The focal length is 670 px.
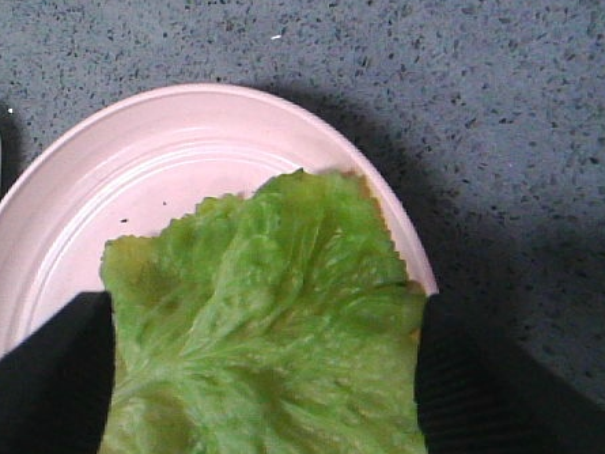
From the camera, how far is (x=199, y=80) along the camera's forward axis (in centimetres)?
27.3

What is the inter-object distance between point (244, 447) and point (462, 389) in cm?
12.5

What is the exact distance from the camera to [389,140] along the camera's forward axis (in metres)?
0.23

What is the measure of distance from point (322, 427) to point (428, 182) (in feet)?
0.28

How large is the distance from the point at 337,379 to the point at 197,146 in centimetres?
10.1

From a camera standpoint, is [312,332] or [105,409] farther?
[312,332]

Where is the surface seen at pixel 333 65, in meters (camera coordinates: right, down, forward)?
(0.012, -0.059, 0.246)

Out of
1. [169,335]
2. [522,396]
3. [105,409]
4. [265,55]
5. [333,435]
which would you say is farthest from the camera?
[265,55]

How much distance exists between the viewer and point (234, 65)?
26.6 centimetres

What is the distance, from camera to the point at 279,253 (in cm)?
21.5

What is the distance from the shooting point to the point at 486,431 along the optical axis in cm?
9.4

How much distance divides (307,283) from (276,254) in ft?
0.05

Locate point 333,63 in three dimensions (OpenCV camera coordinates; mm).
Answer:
(12, -60, 246)

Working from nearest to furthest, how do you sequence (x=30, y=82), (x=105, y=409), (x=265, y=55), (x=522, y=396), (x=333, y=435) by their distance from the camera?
1. (x=522, y=396)
2. (x=105, y=409)
3. (x=333, y=435)
4. (x=265, y=55)
5. (x=30, y=82)

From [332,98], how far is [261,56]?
3.8 cm

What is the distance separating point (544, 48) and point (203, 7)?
141 millimetres

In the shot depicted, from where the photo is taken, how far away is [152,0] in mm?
296

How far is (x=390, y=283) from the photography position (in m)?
0.21

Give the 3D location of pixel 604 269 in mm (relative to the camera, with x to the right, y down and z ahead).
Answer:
(86, 12, 201)

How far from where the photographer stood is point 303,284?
223mm

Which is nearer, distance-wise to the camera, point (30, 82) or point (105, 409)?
point (105, 409)

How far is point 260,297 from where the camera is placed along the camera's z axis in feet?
0.72

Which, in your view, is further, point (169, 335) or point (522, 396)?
point (169, 335)
